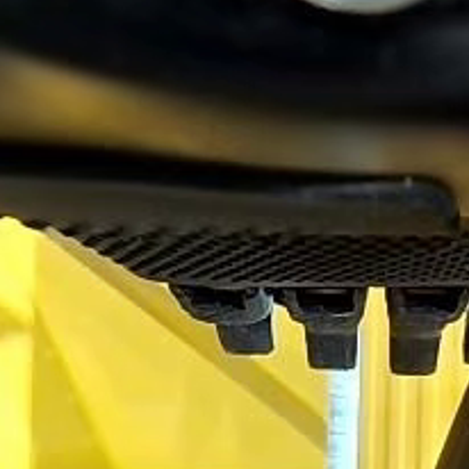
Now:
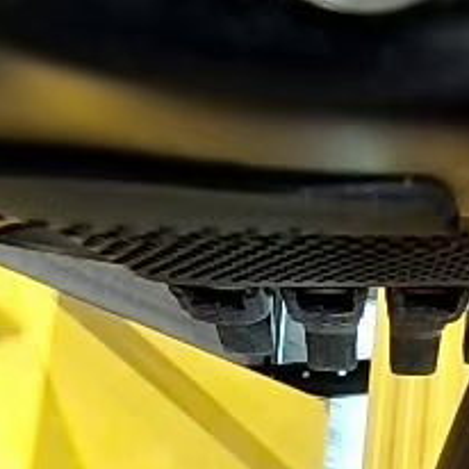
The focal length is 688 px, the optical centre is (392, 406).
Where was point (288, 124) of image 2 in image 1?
on the gripper
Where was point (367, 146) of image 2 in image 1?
on the gripper
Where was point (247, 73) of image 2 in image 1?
on the gripper
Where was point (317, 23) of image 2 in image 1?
on the gripper
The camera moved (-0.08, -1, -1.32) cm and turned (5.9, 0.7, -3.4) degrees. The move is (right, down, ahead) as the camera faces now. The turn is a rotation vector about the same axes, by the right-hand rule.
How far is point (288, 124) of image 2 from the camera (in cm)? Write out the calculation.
In image 1: it moves with the camera, so can't triangulate
Depth by eye ≈ 5.5 cm
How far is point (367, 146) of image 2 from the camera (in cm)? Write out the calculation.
In image 1: it moves with the camera, so can't triangulate
Depth by eye ≈ 5.7 cm
